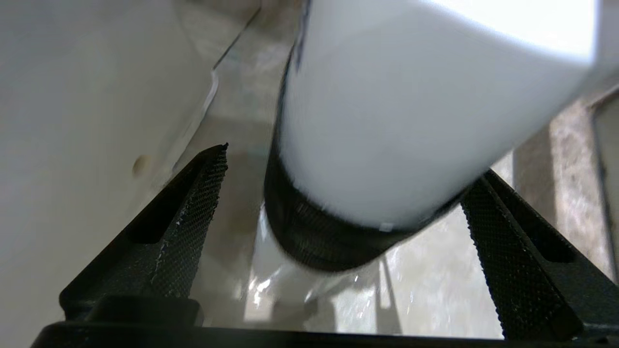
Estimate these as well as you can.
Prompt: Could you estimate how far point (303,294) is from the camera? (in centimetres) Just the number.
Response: 21.4

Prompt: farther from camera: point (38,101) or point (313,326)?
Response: point (313,326)

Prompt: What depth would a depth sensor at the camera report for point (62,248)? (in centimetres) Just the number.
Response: 17.0

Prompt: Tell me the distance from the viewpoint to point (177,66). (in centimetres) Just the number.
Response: 22.6

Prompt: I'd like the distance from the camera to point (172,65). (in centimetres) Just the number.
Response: 21.8

